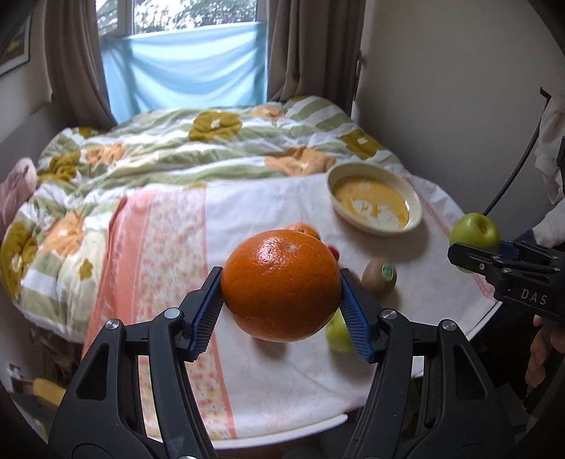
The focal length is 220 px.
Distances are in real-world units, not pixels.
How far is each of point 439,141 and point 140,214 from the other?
3.756 feet

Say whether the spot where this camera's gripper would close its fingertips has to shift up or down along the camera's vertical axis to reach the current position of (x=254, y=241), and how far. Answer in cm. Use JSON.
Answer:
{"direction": "up", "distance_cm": 2.3}

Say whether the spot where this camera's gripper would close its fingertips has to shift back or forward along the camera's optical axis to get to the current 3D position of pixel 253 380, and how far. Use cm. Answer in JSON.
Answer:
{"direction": "forward", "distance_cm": 5.4}

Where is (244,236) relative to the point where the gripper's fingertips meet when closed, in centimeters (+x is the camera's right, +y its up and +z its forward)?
(-5.6, 0.5, 19.5)

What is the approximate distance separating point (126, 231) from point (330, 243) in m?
0.34

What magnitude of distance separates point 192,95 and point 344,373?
1.60m

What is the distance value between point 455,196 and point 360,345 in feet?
3.35

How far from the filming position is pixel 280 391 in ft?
0.58

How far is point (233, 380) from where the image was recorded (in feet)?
0.60

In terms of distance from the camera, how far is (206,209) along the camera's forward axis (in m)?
0.36

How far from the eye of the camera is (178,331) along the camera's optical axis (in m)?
0.07

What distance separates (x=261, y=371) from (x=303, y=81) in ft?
4.32

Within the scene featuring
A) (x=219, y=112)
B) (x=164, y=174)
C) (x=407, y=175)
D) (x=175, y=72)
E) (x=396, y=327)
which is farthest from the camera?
(x=175, y=72)

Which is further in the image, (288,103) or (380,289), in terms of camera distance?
(288,103)

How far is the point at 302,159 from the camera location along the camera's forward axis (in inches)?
32.57

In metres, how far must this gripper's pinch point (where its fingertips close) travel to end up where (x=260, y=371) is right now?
0.15

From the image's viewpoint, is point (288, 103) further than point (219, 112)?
Yes

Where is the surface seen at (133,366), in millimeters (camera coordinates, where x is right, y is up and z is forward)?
(-55, -56, 52)

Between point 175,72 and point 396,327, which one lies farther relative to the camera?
point 175,72

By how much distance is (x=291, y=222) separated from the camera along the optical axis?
0.35 metres

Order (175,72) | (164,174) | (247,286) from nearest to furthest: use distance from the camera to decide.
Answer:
(247,286), (164,174), (175,72)

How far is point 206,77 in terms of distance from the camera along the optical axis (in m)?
1.19

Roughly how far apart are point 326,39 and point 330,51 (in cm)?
12.9

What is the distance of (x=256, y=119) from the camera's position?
2.974 ft

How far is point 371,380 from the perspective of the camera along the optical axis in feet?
0.60

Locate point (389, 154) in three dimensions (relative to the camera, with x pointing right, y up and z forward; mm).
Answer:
(460, 264, 820)

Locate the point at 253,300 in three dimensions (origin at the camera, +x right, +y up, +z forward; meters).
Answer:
(-0.011, -0.034, 0.082)
